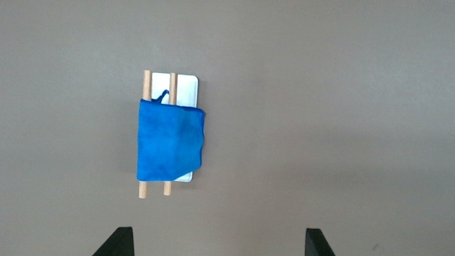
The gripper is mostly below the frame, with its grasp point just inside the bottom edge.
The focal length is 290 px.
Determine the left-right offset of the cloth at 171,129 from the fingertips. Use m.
left 0.115 m
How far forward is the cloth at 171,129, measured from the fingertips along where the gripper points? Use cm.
approximately 38.4 cm
